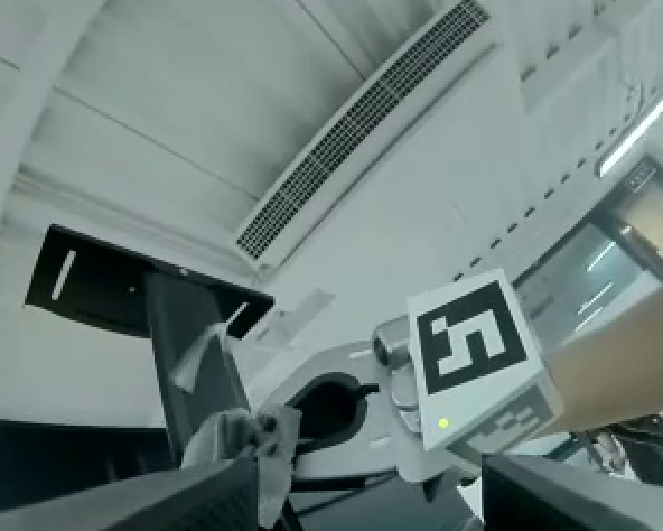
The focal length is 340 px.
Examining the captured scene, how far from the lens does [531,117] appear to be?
1776 millimetres

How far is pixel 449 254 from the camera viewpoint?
2.95 metres

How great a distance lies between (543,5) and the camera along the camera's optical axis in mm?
1427

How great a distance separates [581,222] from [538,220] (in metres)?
0.63

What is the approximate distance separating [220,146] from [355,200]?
0.61 meters

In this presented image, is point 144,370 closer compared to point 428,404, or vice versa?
point 428,404

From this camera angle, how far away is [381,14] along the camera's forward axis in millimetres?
1239

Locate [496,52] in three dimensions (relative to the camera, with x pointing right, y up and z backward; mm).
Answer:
(660, 909, -1208)

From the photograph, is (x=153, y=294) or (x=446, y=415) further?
(x=153, y=294)

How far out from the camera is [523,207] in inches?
116.73

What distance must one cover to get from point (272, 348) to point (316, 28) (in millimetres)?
2042

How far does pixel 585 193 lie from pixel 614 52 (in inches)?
61.29

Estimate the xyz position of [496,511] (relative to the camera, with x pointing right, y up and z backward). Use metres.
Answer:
(0.041, -0.063, -0.067)

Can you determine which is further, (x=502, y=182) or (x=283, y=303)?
(x=502, y=182)

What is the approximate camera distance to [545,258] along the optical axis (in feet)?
11.04

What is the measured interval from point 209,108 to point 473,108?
1.11m

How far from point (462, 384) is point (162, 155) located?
145.1 centimetres

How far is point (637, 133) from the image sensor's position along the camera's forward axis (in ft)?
6.46

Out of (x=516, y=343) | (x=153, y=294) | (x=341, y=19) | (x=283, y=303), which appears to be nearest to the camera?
(x=516, y=343)

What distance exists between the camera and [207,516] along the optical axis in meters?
0.06

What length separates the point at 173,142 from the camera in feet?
4.19

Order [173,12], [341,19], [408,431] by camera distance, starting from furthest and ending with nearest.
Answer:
[341,19] → [173,12] → [408,431]

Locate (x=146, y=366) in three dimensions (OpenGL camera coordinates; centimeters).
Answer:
(-119.3, -62.1, -200.3)
